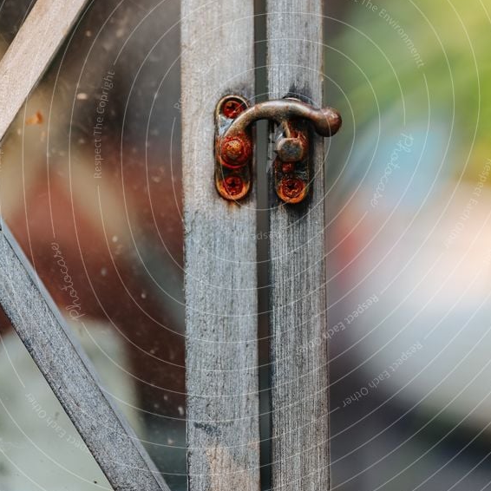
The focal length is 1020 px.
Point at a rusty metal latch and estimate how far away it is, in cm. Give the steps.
Location: (284, 144)
Edges: (215, 159), (340, 123)
Size in pixels = sqrt((340 - 215)^2 + (159 - 123)^2) = 130 px
Actual size ≈ 3.3 cm
Distance = focal length * actual size / size in pixels = 1020 * 3.3 / 130 = 25.9 cm
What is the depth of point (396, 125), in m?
0.300
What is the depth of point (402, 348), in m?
0.307
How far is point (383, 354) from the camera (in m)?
0.307
